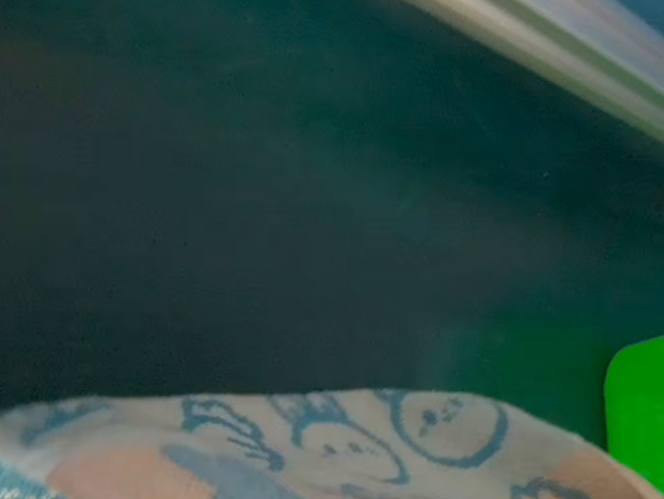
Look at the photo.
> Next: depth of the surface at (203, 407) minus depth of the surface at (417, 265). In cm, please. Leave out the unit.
-13.7
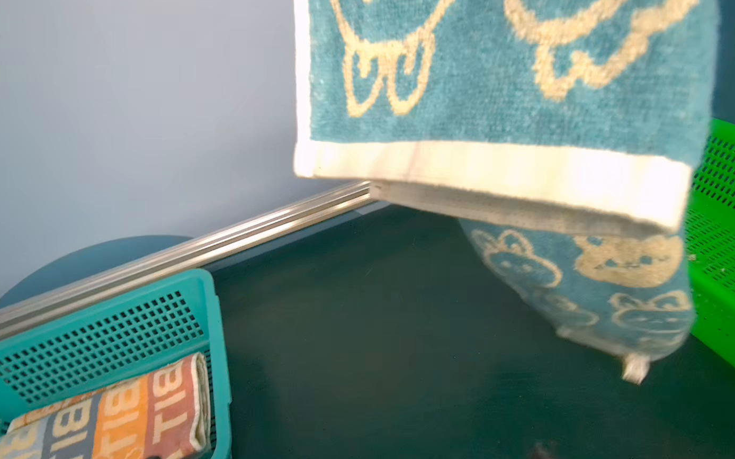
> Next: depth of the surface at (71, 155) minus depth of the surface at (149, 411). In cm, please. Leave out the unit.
7.0
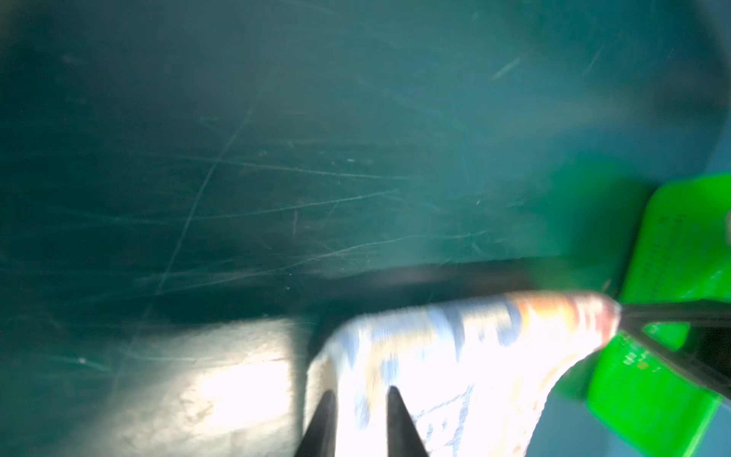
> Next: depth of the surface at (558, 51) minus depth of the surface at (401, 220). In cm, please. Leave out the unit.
2.8
